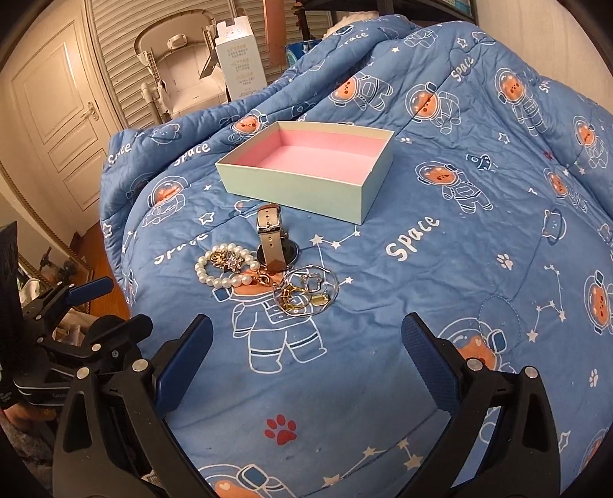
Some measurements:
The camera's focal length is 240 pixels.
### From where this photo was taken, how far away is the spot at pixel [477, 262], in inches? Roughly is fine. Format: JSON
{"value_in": 7}

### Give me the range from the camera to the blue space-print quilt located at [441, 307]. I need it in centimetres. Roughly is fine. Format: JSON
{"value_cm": 16}

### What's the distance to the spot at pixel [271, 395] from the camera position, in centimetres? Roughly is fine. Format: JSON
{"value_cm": 13}

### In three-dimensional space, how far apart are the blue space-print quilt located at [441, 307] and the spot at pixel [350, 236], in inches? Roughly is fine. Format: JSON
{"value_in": 4}

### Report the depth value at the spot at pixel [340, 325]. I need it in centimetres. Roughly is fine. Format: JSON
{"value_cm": 17}

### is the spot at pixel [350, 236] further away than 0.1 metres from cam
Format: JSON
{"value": true}

